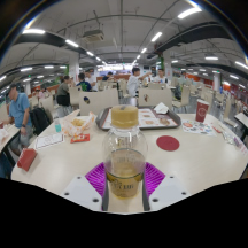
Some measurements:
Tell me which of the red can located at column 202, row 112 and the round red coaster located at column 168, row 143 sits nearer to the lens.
round red coaster

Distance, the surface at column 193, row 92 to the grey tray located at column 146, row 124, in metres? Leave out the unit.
4.812

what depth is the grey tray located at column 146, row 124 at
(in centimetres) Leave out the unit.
45.4

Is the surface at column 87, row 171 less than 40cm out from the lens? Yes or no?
Yes

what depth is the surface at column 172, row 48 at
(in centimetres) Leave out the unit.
429.0

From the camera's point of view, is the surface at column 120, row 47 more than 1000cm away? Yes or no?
No

